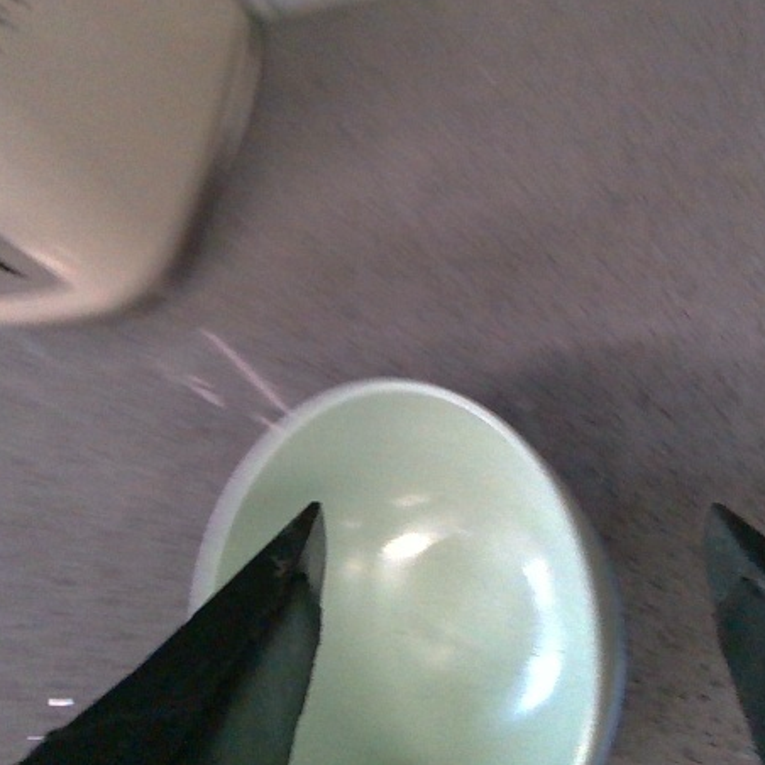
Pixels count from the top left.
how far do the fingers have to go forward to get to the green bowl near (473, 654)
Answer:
0.091 metres
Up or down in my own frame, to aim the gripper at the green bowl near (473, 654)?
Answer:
down
